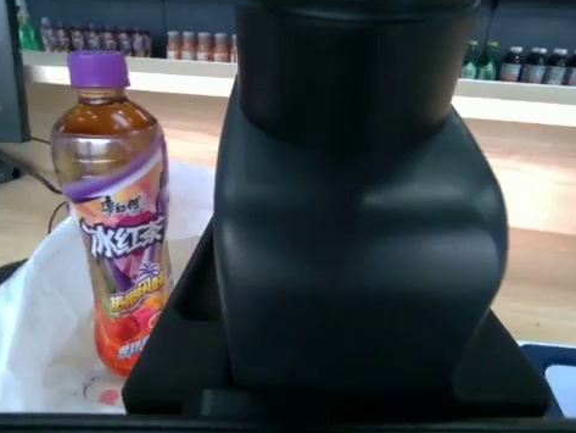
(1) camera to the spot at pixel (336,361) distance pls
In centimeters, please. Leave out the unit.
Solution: 6.2
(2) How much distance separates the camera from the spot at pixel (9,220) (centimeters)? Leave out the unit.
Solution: 52.4
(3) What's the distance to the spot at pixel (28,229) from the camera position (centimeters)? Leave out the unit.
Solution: 50.5
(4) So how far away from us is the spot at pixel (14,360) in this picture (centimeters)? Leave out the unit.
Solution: 23.8
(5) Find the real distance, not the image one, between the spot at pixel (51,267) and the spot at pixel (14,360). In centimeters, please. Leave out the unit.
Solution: 6.8
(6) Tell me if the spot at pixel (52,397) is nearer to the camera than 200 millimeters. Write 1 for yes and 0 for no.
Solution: 0
